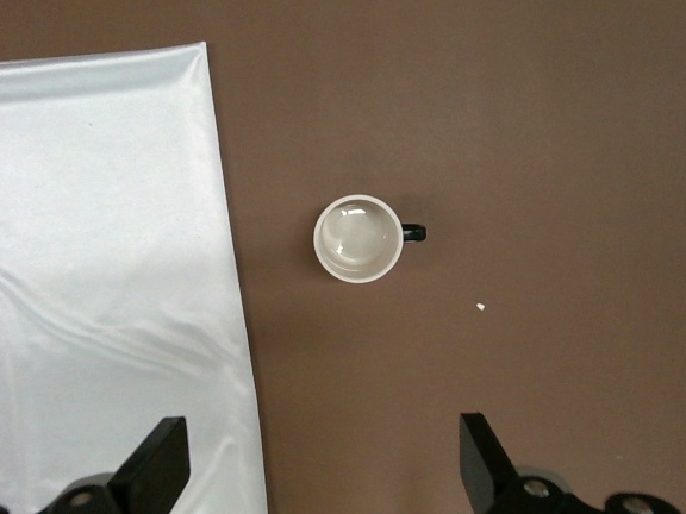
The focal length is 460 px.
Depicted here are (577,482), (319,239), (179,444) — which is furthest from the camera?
(577,482)

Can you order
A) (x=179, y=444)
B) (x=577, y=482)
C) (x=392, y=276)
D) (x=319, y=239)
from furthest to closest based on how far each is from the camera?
(x=577, y=482), (x=392, y=276), (x=319, y=239), (x=179, y=444)

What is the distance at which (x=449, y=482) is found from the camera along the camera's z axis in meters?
0.622

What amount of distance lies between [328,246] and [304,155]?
0.378 ft

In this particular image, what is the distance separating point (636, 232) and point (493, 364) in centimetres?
25.1

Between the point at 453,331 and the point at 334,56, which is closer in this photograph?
the point at 334,56

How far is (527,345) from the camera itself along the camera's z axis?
0.597 metres

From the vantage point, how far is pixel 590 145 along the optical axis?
0.564 meters

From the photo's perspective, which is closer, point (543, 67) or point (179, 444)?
point (179, 444)

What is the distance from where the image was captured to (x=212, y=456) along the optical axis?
608 millimetres

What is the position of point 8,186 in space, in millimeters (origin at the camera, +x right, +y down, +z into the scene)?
(-401, -85, 559)

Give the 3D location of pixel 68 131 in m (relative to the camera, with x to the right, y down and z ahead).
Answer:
(-0.326, -0.149, 0.551)

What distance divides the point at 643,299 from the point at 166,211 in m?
0.621

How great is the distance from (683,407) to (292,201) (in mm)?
596

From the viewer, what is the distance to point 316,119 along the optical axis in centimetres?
55.6

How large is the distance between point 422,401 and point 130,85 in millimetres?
533

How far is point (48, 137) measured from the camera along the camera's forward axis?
55.1cm

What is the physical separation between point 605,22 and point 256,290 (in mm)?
540

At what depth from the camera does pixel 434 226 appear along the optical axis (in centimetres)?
57.5

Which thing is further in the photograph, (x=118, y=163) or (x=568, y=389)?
(x=568, y=389)

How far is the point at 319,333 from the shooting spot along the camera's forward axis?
1.941 feet

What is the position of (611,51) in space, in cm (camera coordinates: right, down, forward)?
(32.8, -25.2, 54.8)

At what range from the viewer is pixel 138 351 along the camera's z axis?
588 mm
